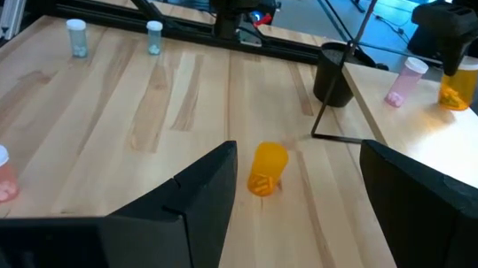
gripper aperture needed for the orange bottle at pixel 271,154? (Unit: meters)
About 0.038 m.
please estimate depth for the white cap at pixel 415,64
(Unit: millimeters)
About 342 mm.
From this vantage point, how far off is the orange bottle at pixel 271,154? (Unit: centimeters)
Maybe 36.5 cm.
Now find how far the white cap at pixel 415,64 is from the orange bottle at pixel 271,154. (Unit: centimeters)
I get 20.6 cm.
